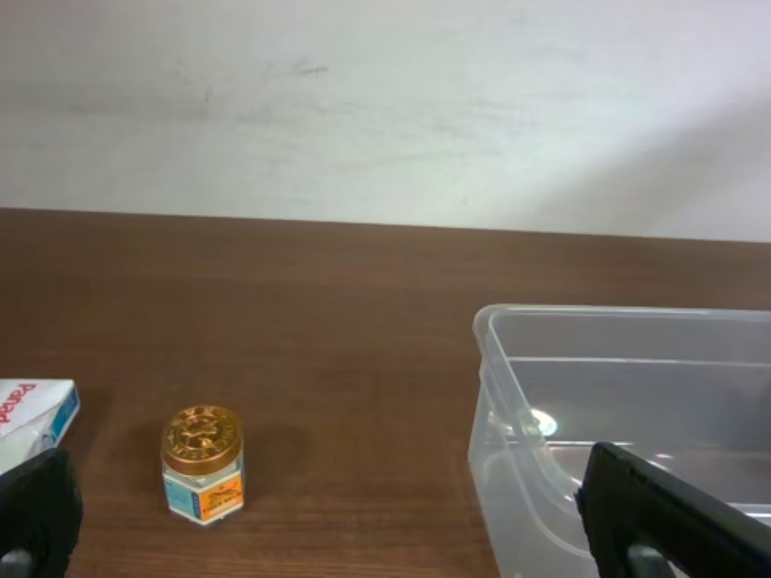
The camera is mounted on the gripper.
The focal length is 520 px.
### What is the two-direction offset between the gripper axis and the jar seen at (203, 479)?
Left 6.5 cm; down 12.1 cm

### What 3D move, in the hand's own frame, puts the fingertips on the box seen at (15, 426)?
Left 17.6 cm; down 11.9 cm; forward 15.0 cm

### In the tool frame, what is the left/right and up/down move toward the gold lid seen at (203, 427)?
Left 6.7 cm; down 10.6 cm

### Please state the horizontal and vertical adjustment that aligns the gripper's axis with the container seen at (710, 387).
Right 22.3 cm; down 11.6 cm

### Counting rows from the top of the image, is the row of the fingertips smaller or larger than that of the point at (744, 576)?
Smaller

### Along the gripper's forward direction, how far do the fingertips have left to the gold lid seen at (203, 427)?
Roughly 13.5 cm

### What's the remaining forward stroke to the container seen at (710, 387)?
Roughly 18.1 cm

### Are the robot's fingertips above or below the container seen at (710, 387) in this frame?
Below

